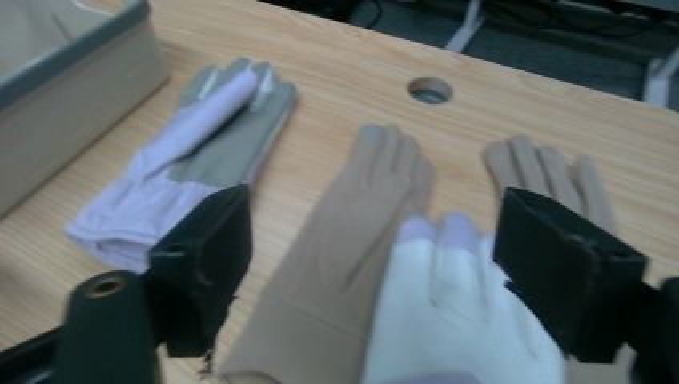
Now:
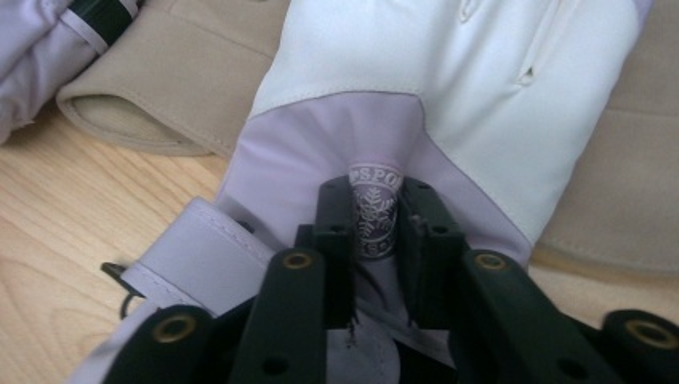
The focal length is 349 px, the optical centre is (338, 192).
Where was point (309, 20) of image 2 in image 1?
[390, 330]
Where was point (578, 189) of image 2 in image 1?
out of view
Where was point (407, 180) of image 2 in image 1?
out of view
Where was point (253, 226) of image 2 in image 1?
out of view
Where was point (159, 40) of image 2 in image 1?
[282, 326]
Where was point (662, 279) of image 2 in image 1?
out of view
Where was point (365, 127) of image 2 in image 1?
out of view
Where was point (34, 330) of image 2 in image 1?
out of view
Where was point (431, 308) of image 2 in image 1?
out of view
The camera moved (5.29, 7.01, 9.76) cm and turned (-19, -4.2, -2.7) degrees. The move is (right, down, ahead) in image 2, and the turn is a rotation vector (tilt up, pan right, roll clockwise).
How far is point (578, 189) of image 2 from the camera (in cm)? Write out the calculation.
Same point in image 1: out of view, so can't triangulate
Estimated depth ≈ 11.3 cm
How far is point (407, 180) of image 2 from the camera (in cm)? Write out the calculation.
Same point in image 1: out of view, so can't triangulate
Estimated depth ≈ 9.9 cm
